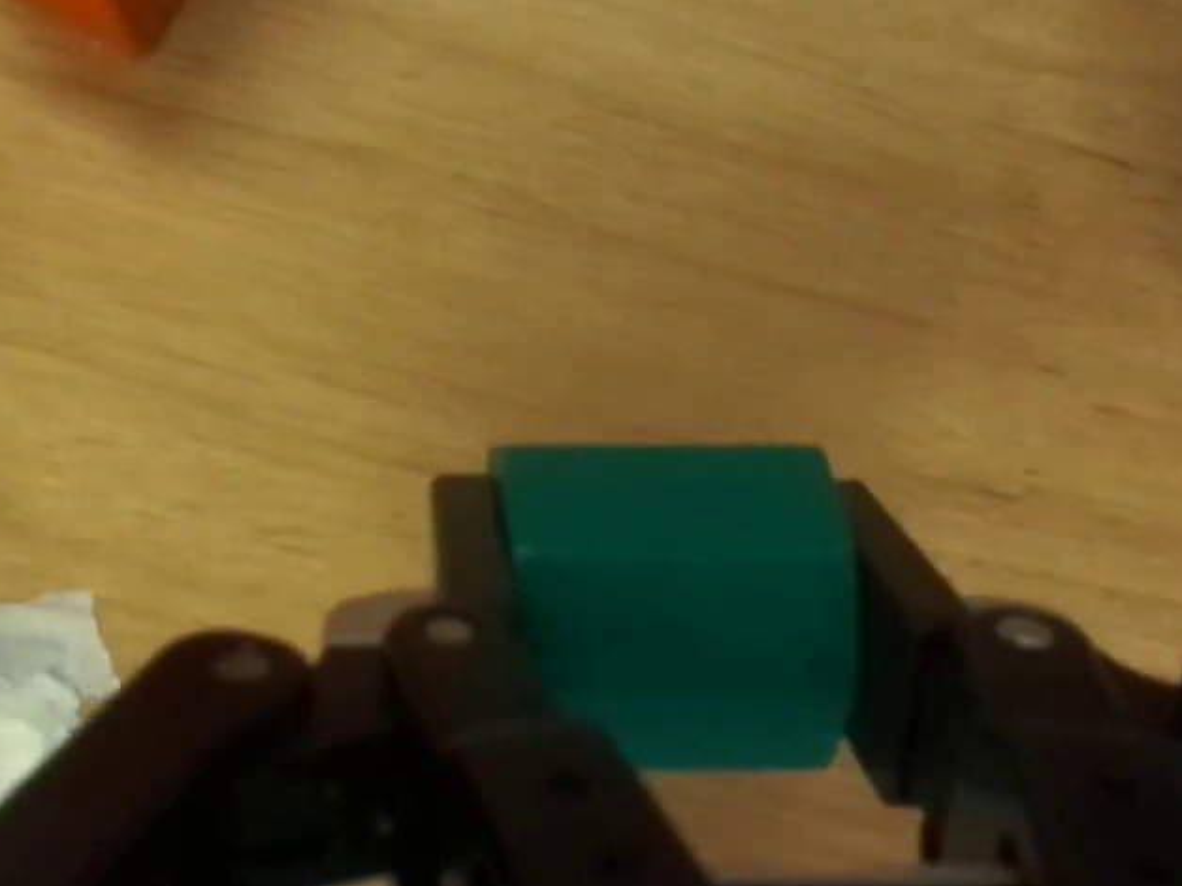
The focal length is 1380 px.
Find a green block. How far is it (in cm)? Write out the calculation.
Location: (676, 608)
Edge pixels: (674, 446), (674, 772)
Span in the image = 772 - 446 = 326 px
Physical span ~ 3.7 cm
Depth = focal length * physical span / span in the image = 1380 * 3.7 / 326 = 15.7 cm
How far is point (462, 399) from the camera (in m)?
0.194
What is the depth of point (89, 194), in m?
0.191
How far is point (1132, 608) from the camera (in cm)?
19.8
